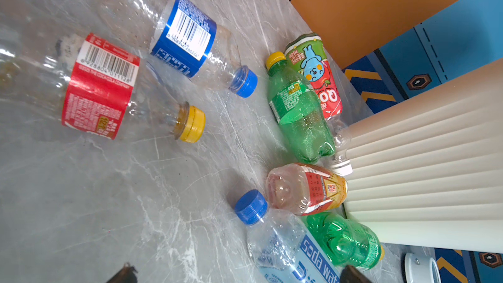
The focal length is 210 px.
If the blue-labelled bottle located at [148, 14] had to be moved to sit on the centre marker, should it go left or right?
[1] right
[2] left
1
To move the blue-labelled bottle located at [148, 14] farther from the middle of the picture, which way would it have to go, left or right?
[1] right
[2] left
2
Reading the image line by line, starting at the top like a page of text, which of the yellow cap located at [197, 118] or the blue-labelled bottle located at [148, 14] comes later?
[1] the blue-labelled bottle
[2] the yellow cap
2
